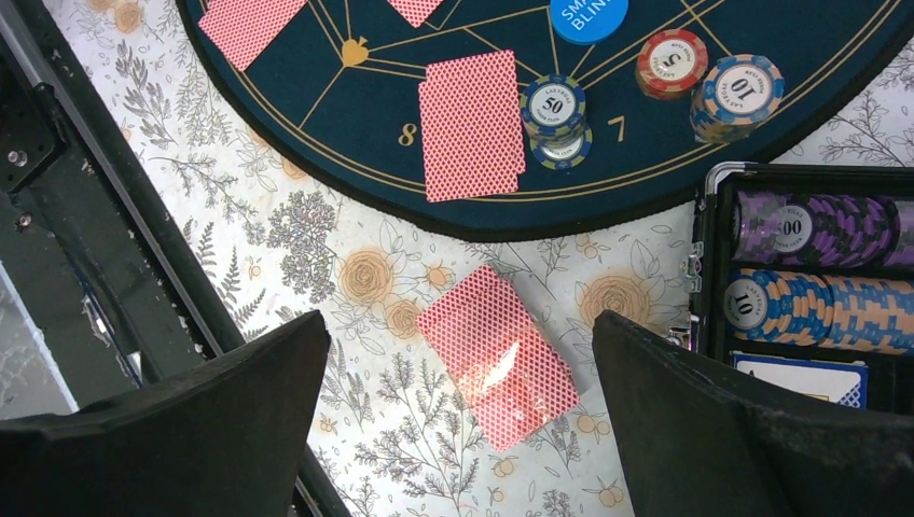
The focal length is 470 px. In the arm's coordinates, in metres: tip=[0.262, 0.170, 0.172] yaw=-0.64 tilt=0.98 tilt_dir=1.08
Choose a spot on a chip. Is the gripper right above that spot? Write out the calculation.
Chip: at (670, 69)
Where the gripper would land: (514, 312)
Error right in the image ≈ 0.100 m
Error up in the image ≈ 0.149 m
Image right, in the arm's axes = (cos(yaw), sin(yaw)) = (cos(-0.64), sin(-0.64)) = (0.802, -0.597)
Image up, in the arm's axes = (-sin(yaw), cos(yaw)) = (0.597, 0.802)
Move = error right × image right + error up × image up = 0.100 × (0.802, -0.597) + 0.149 × (0.597, 0.802) = (0.169, 0.060) m
Target = tip + move = (0.262, 0.170) + (0.169, 0.060) = (0.431, 0.230) m
Distance to move = √(0.169² + 0.060²) = 0.179 m
Lined up (within 0.02 m)? 0.179 ≥ 0.02, so no
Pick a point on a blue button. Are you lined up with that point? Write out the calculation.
Blue button: at (582, 22)
Where the gripper would land: (514, 312)
Error right in the image ≈ 0.048 m
Error up in the image ≈ 0.192 m
Image right, in the arm's axes = (cos(yaw), sin(yaw)) = (cos(-0.64), sin(-0.64)) = (0.802, -0.597)
Image up, in the arm's axes = (-sin(yaw), cos(yaw)) = (0.597, 0.802)
Move = error right × image right + error up × image up = 0.048 × (0.802, -0.597) + 0.192 × (0.597, 0.802) = (0.153, 0.125) m
Target = tip + move = (0.262, 0.170) + (0.153, 0.125) = (0.415, 0.295) m
Distance to move = √(0.153² + 0.125²) = 0.198 m
Lined up (within 0.02 m)? 0.198 ≥ 0.02, so no
